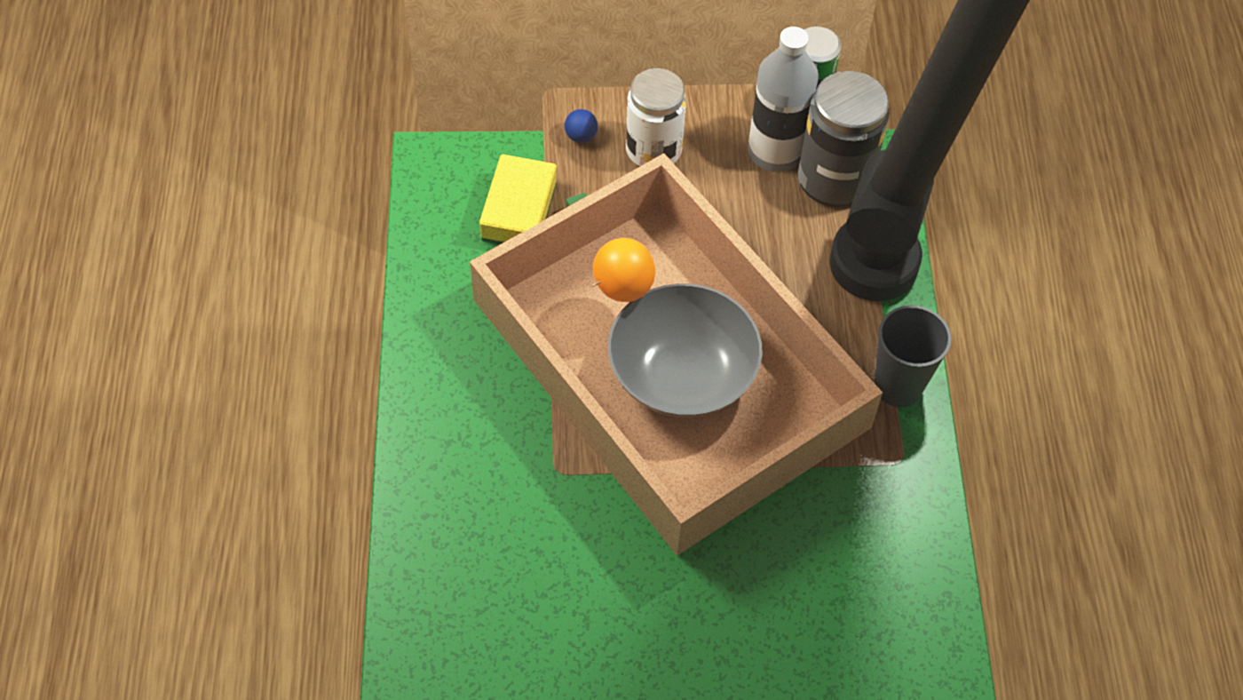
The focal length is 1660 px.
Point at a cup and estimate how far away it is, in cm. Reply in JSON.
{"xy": [911, 345], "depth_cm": 178.3}
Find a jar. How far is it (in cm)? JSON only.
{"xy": [842, 136], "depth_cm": 182.1}
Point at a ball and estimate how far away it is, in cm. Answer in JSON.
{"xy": [581, 125], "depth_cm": 194.1}
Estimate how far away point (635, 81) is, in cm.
187.8
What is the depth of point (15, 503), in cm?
257.4
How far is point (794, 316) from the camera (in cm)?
177.2
